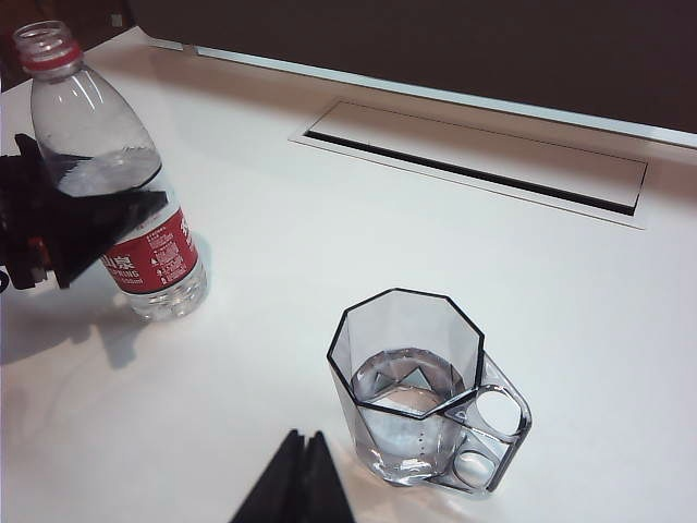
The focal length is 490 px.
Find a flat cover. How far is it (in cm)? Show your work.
Location: (479, 158)
Edge pixels: (316, 120), (639, 195)
Span in the image = √((639 − 316)² + (195 − 120)²) = 332 px
Real span ≈ 37.8 cm
Distance = focal length × real span / span in the image = 490 × 37.8 / 332 = 55.8 cm
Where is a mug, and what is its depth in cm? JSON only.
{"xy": [408, 381], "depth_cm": 33.6}
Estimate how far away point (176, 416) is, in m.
0.350
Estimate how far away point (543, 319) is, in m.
0.389
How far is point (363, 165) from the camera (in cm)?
55.9
